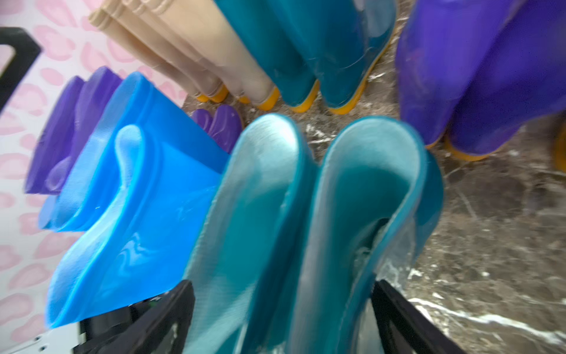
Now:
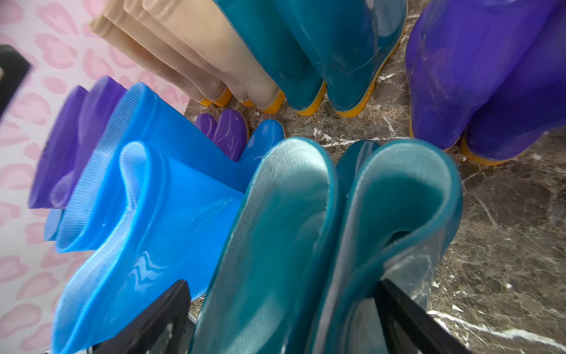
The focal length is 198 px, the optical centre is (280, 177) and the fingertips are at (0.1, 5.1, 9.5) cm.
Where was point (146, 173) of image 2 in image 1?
[140, 156]
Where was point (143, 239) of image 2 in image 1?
[133, 221]
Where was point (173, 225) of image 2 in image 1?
[162, 208]
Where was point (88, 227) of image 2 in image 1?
[82, 209]
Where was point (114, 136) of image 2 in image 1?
[110, 122]
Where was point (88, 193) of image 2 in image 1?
[84, 176]
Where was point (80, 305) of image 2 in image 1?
[74, 281]
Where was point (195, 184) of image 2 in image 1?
[186, 170]
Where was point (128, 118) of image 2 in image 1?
[124, 105]
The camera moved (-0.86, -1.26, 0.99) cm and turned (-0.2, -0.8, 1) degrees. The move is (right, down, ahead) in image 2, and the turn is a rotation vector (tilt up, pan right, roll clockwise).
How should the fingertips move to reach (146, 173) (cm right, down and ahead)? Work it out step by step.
Same point in image 1: (140, 156)
Lens distortion: small
Corrected for the turn = (140, 156) rotated by (0.2, 0.8, -1) degrees = (144, 158)
Parallax in y = 158 - 173 = -15 px
Pixels from centre = 158 - 177 = -19 px
Depth = (focal length * move down - pixels from centre * move ahead) / parallax = (198 * (-1.26) - (-19) * 0.99) / (-15) = (-249.48 - (-18.81)) / (-15) = -230.67 / (-15) = 15.4 cm
Right of the camera = (x - centre x) * depth / focal length = (146 - 280) * 15.4 / 198 = -10.4 cm
Down from the camera = (y - centre y) * depth / focal length = (173 - 177) * 15.4 / 198 = -0.3 cm
Offset = (right, down, depth) - fingertips = (-10.4, -0.3, 15.4) - (0.1, 5.1, 9.5) = (-10.5, -5.4, 5.9) cm
Would closing now pinch that exact spot? no
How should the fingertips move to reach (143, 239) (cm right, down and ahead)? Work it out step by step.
Same point in image 1: (133, 221)
Lens distortion: small, but non-square pixels can throw off triangulation
Depth ≈ 14.8 cm
Right of the camera ≈ -10.3 cm
Down from the camera ≈ 4.3 cm
Offset = (right, down, depth) - fingertips = (-10.3, 4.3, 14.8) - (0.1, 5.1, 9.5) = (-10.4, -0.8, 5.3) cm
Would closing now pinch that exact spot? no
